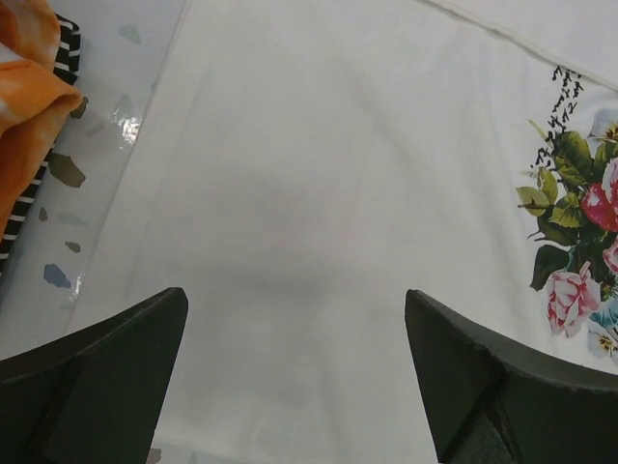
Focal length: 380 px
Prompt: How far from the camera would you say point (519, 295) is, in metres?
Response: 0.261

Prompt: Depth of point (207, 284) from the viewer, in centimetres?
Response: 21.5

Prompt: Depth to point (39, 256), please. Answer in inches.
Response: 7.7

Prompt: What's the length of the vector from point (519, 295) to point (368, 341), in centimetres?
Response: 11.4

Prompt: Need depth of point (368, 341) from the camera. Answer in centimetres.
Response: 23.9

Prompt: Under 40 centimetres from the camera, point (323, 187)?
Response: yes

